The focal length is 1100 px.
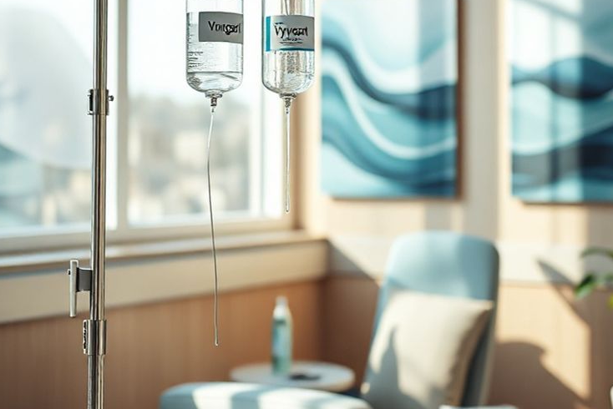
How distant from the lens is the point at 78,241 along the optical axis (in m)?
3.82

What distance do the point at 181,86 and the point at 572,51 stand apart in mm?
1567

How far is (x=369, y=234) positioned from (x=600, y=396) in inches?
46.3

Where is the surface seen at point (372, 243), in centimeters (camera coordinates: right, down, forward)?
(29, 17, 482)

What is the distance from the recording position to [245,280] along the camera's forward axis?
436cm

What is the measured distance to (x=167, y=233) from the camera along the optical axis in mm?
4227

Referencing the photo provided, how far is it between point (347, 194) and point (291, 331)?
67 centimetres

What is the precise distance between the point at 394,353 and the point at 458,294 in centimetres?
30

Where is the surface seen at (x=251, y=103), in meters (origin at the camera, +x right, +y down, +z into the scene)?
(-0.24, -0.45, 4.89)

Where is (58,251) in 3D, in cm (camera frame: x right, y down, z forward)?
(-84, 16, 373)

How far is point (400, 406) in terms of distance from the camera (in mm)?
3780

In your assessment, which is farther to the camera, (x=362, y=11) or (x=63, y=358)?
(x=362, y=11)

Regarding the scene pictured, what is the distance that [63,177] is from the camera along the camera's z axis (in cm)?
385

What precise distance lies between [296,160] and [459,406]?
1.65 metres

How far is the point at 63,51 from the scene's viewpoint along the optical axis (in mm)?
3830

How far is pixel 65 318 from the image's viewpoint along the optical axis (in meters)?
3.53

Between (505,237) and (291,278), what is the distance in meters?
0.91

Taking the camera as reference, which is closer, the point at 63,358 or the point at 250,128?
the point at 63,358

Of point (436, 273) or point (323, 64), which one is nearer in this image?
point (436, 273)

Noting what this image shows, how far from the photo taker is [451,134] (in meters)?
4.62

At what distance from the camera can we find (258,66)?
4.70m
